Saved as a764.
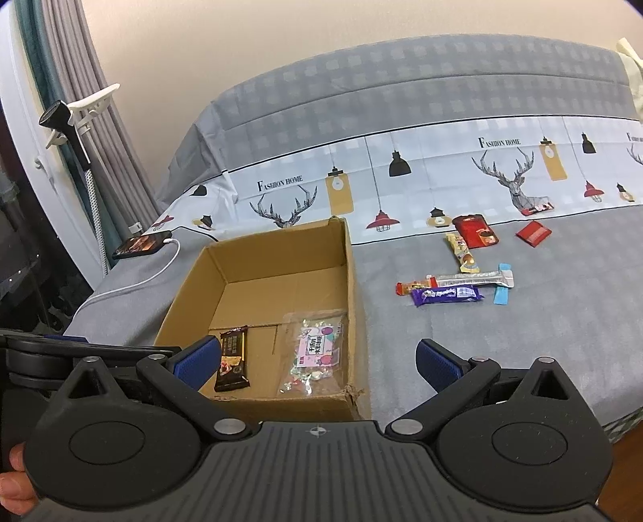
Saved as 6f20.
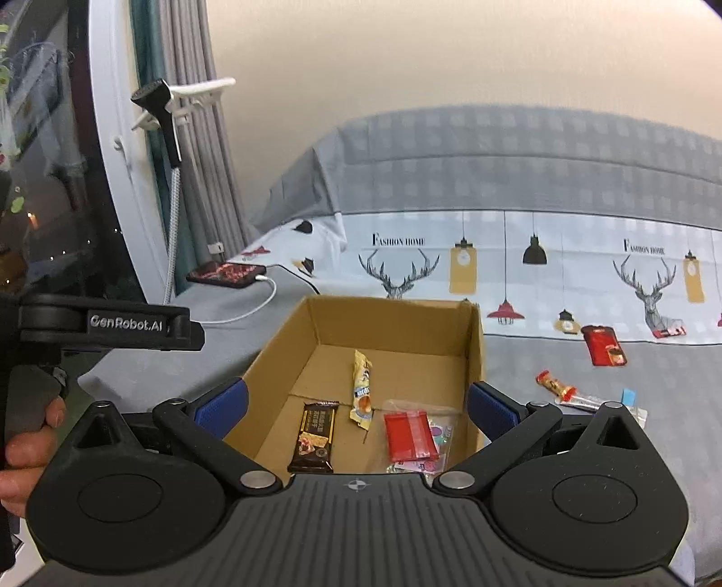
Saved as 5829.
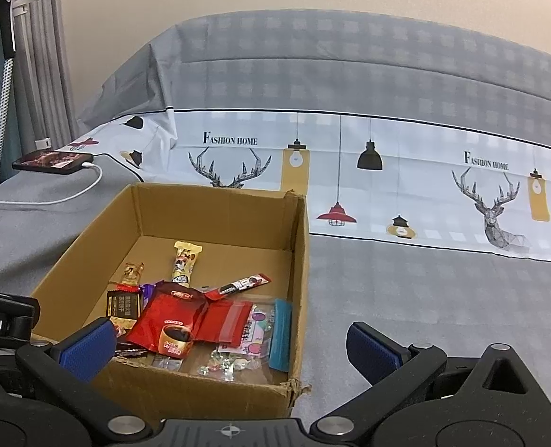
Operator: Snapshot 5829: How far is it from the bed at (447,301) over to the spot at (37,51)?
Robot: 123.8 cm
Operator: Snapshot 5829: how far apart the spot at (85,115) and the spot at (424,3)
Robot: 98.8 cm
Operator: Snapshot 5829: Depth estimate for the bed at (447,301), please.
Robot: 51.8 cm
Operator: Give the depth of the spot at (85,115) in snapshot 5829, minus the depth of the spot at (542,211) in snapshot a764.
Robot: 29.9 cm
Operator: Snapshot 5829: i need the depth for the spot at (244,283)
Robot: 48.9 cm
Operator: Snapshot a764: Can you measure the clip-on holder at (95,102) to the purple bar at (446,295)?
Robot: 101.7 cm
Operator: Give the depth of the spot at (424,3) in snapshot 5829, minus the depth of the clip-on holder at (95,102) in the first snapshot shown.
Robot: 17.1 cm
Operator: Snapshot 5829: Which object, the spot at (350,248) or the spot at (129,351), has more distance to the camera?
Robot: the spot at (350,248)
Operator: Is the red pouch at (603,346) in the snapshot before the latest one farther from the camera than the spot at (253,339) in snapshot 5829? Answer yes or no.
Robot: yes
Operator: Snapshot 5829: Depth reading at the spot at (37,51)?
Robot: 82.4 cm
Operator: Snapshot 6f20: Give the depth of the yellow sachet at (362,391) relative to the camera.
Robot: 46.5 cm
